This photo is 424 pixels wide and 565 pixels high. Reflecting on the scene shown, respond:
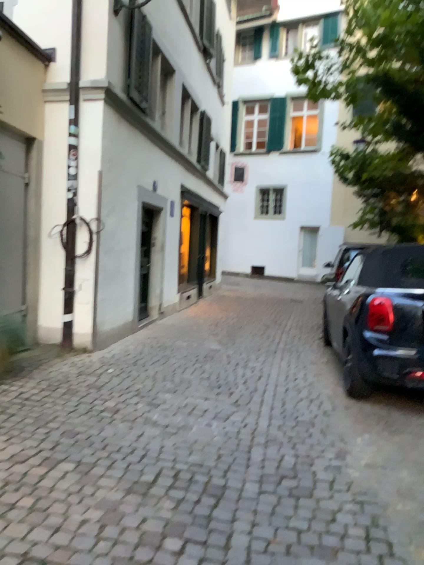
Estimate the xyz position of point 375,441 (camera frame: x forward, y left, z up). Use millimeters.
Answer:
(3270, -1146, -1153)

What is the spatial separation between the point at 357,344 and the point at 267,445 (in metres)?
1.31

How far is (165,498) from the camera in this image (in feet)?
7.87

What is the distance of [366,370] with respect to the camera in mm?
3895

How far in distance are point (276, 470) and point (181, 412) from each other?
1045mm

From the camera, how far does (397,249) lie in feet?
14.0

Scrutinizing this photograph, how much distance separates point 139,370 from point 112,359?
1.54 feet

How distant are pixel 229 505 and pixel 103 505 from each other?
0.63 m

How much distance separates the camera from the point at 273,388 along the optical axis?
4457 mm

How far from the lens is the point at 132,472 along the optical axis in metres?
2.64

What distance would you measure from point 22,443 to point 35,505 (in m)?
0.72

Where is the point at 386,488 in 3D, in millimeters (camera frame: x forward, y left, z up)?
(2623, -981, -1184)

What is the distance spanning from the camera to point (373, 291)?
4.04 meters

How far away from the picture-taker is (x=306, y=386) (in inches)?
180

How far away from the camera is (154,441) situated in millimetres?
3074

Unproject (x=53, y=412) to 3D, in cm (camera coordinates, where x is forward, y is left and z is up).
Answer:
(341, 115, -99)

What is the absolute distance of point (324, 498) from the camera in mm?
2486
